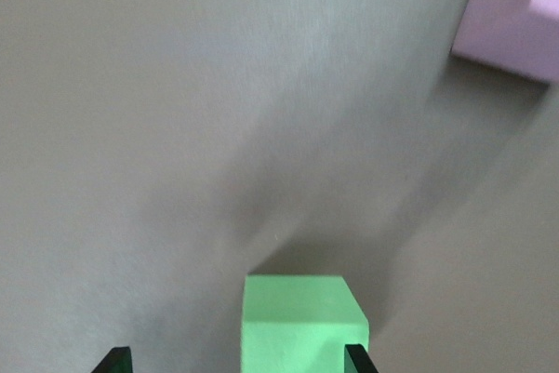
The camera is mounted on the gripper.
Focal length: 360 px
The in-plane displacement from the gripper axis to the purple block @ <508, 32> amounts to 5 inches right and 6 inches up.
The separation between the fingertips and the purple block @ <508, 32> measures 7 inches.
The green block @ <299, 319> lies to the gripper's right.
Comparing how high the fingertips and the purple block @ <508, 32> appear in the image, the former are lower.
